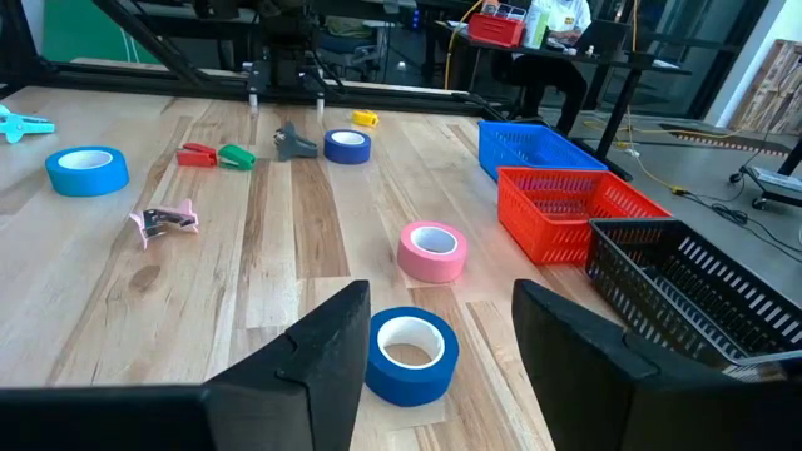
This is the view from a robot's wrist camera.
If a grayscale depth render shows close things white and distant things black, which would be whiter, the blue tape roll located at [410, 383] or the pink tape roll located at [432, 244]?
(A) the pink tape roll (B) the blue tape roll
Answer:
(B)
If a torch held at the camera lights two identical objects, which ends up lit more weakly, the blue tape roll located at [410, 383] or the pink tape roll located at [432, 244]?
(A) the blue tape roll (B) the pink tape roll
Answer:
(B)
